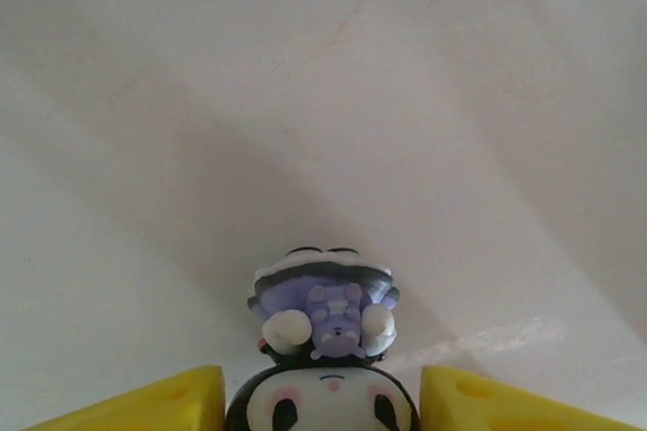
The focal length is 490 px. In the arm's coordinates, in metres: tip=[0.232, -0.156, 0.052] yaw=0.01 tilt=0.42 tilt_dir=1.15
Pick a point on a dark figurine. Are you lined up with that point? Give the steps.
Dark figurine: at (321, 422)
Where the gripper would land: (323, 392)
Gap right in the image ~ -0.003 m
Gap up in the image ~ 0.001 m
Image right, in the arm's axes = (cos(yaw), sin(yaw)) = (cos(0.01), sin(0.01)) = (1.000, 0.010)
Image up, in the arm's axes = (-sin(yaw), cos(yaw)) = (-0.010, 1.000)
Move = gap right * image right + gap up * image up = -0.003 * (1.000, 0.010) + 0.001 * (-0.010, 1.000) = (-0.003, 0.001) m
New position = tip + move = (0.232, -0.156) + (-0.003, 0.001) = (0.229, -0.155) m
Length of the move = sqrt((-0.003)**2 + 0.001**2) = 0.003 m
Lined up (within 0.02 m)? 0.003 < 0.02, so yes
